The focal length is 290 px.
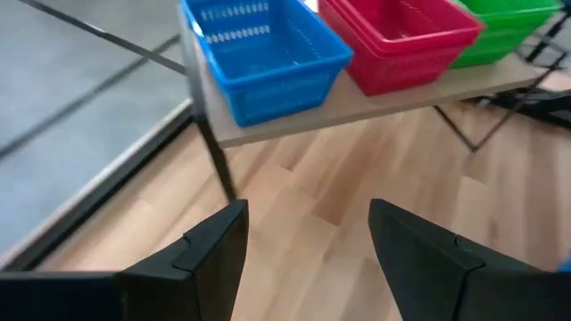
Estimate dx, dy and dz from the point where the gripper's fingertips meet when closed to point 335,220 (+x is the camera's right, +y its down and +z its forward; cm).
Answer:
(5.2, 5.7, 27.0)

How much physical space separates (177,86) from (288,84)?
1.767 meters

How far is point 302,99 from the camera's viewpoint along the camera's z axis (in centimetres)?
26.6

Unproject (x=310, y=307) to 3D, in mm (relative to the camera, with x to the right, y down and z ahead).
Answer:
(25, 158, 316)

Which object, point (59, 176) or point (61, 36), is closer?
point (59, 176)

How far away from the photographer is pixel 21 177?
4.406 ft

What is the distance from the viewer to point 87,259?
332 mm

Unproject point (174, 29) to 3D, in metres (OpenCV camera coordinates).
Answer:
(-0.875, -1.032, 2.220)

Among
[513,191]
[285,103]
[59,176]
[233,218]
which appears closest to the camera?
[233,218]

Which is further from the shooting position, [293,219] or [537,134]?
[537,134]

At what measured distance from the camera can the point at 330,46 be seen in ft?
0.825

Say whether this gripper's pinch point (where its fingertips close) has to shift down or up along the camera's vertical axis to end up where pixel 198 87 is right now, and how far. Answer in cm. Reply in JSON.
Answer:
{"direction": "up", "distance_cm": 8.6}

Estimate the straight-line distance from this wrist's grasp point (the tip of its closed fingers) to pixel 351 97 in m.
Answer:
0.221

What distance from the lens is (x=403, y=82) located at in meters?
0.304

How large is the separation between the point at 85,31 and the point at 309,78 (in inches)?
102.07

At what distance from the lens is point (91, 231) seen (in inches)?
13.85

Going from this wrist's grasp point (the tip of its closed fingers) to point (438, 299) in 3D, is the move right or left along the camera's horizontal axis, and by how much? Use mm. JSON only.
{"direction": "right", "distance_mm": 26}

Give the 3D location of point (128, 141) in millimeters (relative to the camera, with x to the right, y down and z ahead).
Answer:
(-839, -114, 1512)

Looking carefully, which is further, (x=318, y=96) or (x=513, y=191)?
(x=513, y=191)

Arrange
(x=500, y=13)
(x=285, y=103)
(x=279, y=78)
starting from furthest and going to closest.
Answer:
(x=500, y=13)
(x=285, y=103)
(x=279, y=78)

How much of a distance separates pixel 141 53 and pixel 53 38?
0.661m

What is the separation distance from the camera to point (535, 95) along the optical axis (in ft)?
1.640

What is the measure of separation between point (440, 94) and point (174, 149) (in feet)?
1.192

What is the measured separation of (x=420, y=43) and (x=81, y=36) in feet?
8.470

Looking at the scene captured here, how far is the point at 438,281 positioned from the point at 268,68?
28.9 centimetres

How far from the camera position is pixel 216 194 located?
1.289 ft

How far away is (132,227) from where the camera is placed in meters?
0.358
